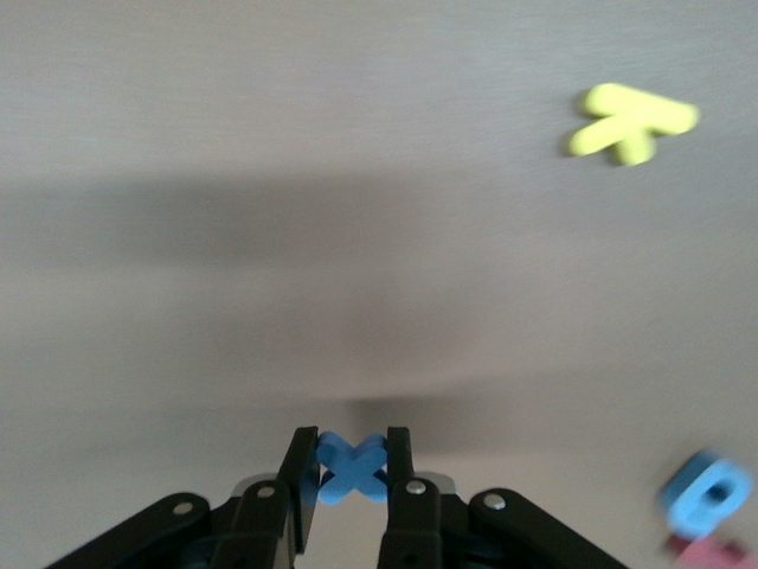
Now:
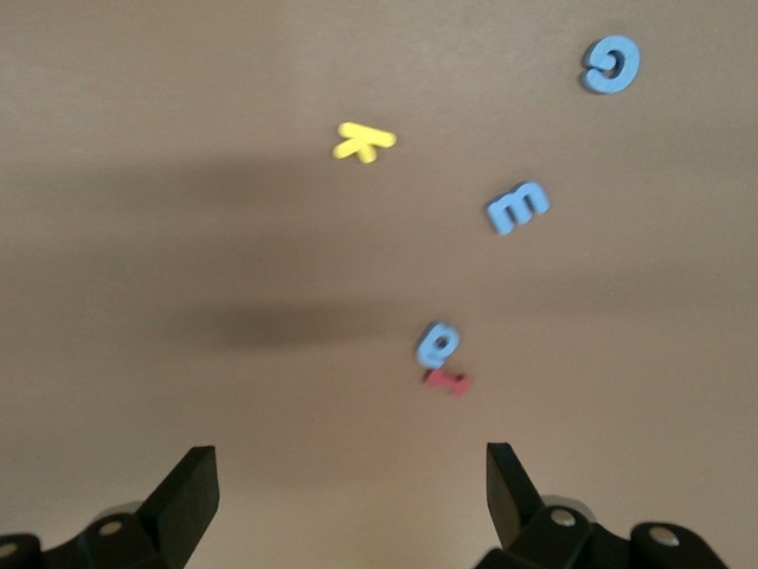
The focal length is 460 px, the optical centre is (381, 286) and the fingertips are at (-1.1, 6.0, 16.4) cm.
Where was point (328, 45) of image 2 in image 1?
out of view
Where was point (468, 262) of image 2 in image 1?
out of view
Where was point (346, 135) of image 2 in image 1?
[600, 111]
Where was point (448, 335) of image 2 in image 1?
[730, 481]
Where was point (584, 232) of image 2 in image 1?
out of view
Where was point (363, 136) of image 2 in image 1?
[635, 112]
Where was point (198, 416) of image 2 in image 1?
out of view
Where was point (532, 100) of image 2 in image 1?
out of view
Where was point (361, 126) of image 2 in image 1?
[636, 91]
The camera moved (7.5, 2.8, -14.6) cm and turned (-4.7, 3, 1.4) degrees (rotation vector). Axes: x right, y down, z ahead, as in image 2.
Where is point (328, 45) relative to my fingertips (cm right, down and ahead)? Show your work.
Same point in image 1: out of view, so can't triangulate
Estimated depth ≈ 27.0 cm
Right of the camera ≈ -3.1 cm
Down from the camera ≈ -14.3 cm
Offset = (right, down, depth) − fingertips = (-3.1, -14.3, 27.0) − (-1.1, 6.0, 16.4) = (-2.0, -20.3, 10.6) cm
Between the fingers? no
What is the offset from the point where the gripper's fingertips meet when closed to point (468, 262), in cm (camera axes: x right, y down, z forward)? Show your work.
Same point in image 1: out of view, so can't triangulate
Estimated depth ≈ 32.2 cm
Right of the camera = (x − centre x) × depth / focal length = (468 − 381) × 32.2 / 460 = 6.1 cm
Down from the camera = (y − centre y) × depth / focal length = (262 − 286) × 32.2 / 460 = -1.7 cm
Offset = (right, down, depth) − fingertips = (6.1, -1.7, 32.2) − (-1.1, 6.0, 16.4) = (7.2, -7.7, 15.8) cm
Between the fingers? no
